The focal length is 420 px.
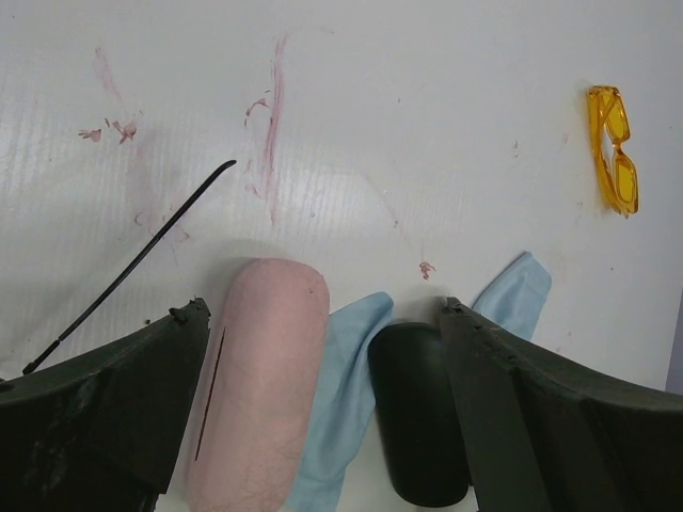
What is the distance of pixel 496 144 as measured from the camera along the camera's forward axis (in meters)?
0.367

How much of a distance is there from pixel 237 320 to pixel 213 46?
0.151 metres

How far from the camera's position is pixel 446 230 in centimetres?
34.4

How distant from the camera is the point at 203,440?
0.225 m

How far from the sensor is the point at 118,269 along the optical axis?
0.215 m

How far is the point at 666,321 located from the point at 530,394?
70.9cm

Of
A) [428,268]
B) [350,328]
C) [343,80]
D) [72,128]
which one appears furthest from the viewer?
[428,268]

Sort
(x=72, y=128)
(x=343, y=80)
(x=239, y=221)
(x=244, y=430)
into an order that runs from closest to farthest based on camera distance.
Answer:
(x=72, y=128)
(x=244, y=430)
(x=239, y=221)
(x=343, y=80)

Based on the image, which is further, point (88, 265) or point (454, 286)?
point (454, 286)

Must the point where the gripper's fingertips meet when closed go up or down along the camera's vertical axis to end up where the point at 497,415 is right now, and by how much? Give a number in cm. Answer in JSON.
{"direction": "down", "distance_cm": 1.8}

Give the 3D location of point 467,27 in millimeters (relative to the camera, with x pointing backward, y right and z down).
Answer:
(-333, 99, -188)

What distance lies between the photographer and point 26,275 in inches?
7.63

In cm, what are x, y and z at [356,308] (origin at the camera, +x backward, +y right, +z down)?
(-30.2, 0.9, 3.4)

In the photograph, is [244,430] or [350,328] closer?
[244,430]

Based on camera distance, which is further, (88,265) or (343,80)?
(343,80)

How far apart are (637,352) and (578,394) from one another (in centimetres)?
63.9

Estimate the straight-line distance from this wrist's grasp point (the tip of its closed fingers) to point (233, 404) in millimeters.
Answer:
105

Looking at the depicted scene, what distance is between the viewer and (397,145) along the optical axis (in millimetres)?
306

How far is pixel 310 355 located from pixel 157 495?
0.138 metres

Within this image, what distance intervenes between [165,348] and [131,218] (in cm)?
12.8

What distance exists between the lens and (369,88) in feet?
0.944

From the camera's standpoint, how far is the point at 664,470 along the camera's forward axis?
0.173 feet

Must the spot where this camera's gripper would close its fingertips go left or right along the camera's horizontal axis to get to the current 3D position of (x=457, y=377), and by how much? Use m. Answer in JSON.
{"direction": "right", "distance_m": 0.042}

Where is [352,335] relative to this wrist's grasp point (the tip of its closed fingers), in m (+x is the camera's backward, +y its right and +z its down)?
(-0.152, 0.012, 0.035)

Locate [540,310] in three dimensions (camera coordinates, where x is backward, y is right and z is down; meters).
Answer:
(-0.431, 0.203, 0.052)

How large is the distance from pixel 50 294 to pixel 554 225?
1.414ft

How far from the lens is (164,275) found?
22.8 cm
